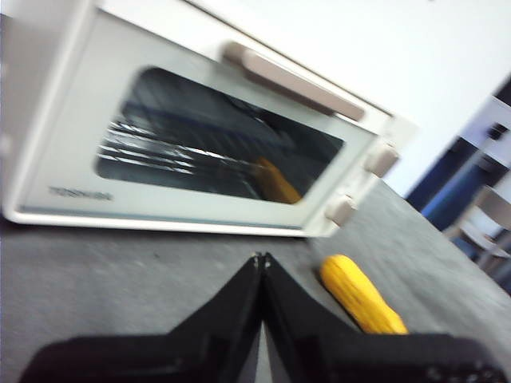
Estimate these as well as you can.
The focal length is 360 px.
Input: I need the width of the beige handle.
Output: 1.5 cm
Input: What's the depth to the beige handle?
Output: 21.6 cm
